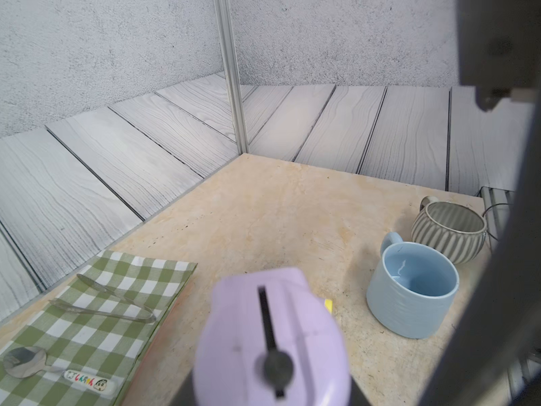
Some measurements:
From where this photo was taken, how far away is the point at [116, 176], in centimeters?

50.4 centimeters

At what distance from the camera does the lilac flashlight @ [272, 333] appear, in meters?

0.050 meters

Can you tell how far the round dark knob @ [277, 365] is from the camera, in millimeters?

44 millimeters

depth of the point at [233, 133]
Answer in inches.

32.3 inches

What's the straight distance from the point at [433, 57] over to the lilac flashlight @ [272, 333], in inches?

26.6 inches

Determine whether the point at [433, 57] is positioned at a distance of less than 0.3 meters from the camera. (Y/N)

N

